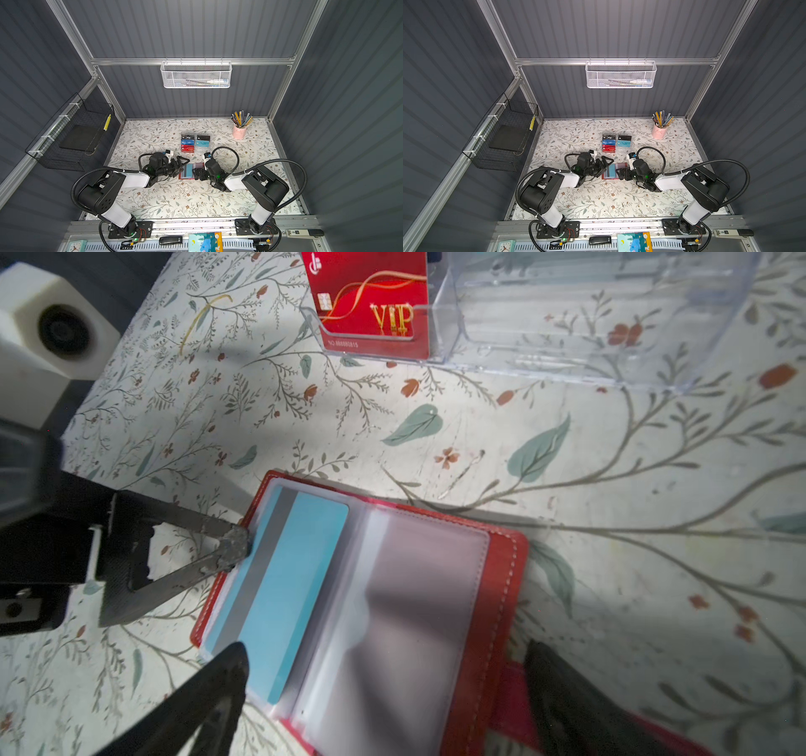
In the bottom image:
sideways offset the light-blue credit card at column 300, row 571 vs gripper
Approximately 4 cm to the left.
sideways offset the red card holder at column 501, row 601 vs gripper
Approximately 4 cm to the right.
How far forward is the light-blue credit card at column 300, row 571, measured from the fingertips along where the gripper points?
Approx. 5 cm.
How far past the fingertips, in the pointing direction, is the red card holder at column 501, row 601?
That'd be 1 cm.
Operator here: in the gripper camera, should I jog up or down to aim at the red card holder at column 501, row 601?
Up, in the image.
